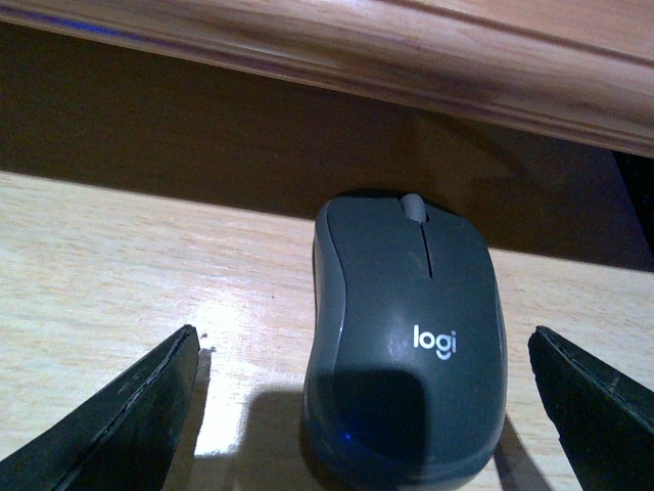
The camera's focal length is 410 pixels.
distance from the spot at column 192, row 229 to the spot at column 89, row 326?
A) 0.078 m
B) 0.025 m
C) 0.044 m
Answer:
C
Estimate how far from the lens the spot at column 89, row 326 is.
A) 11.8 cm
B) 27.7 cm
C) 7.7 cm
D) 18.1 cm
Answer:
A
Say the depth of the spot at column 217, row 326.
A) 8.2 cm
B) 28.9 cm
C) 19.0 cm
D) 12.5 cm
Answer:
D
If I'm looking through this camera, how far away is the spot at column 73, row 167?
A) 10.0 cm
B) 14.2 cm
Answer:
B
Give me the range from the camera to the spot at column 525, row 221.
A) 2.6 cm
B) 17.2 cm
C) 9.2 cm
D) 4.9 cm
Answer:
B
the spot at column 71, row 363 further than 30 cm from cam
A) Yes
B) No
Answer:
B
